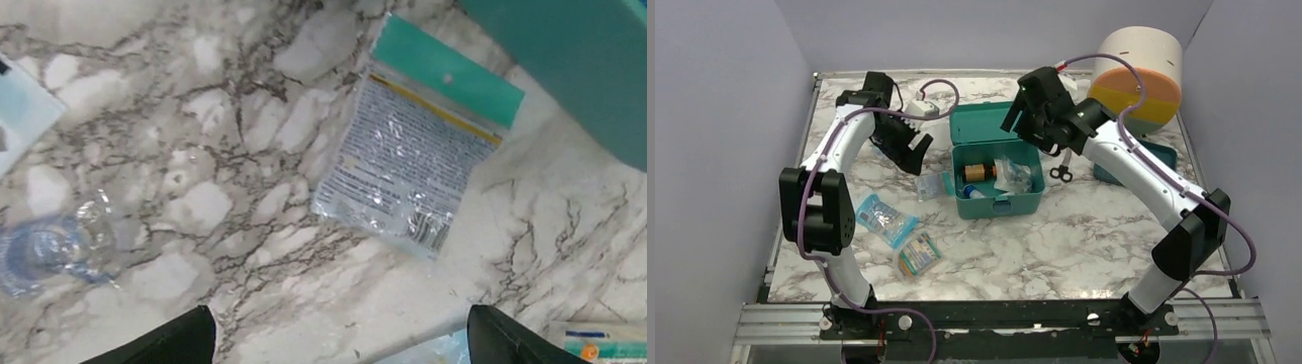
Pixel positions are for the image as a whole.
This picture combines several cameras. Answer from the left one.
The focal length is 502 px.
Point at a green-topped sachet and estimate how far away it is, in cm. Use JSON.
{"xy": [418, 154], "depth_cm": 23.4}
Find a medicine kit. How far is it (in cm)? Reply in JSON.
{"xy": [566, 19], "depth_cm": 14.9}
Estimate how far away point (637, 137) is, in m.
0.20
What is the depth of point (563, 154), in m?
0.26
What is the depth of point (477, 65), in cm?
23.4
